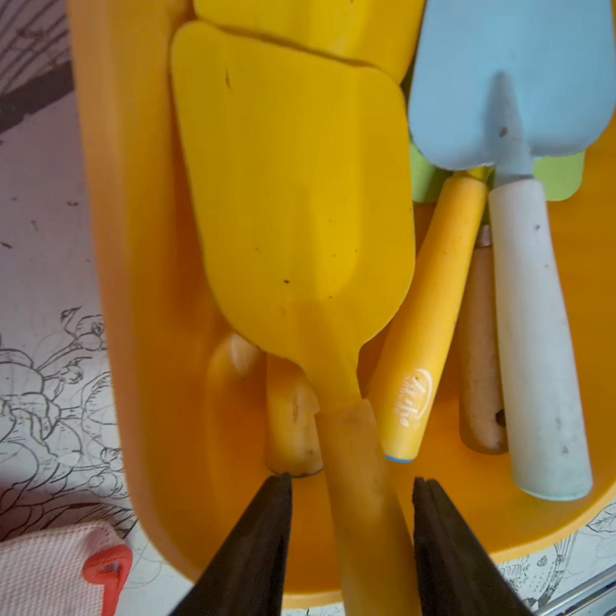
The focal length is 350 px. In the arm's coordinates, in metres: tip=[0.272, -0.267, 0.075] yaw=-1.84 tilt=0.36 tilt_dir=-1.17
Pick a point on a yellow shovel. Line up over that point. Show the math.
Yellow shovel: pixel (292, 120)
Going straight down, the gripper lands at: (353, 497)
Error right in the picture ≈ -0.009 m
Error up in the picture ≈ 0.095 m
Picture right, in the arm's axes = (cos(yaw), sin(yaw)) = (cos(-1.84), sin(-1.84)) = (-0.266, -0.964)
Picture up, in the arm's axes = (-sin(yaw), cos(yaw)) = (0.964, -0.266)
Move = error right × picture right + error up × picture up = -0.009 × (-0.266, -0.964) + 0.095 × (0.964, -0.266) = (0.094, -0.017) m
Goal = tip + move = (0.272, -0.267) + (0.094, -0.017) = (0.366, -0.284) m
Distance to move = √(0.094² + (-0.017)²) = 0.096 m
Lined up before the move (within 0.02 m)? 0.096 ≥ 0.02, so no
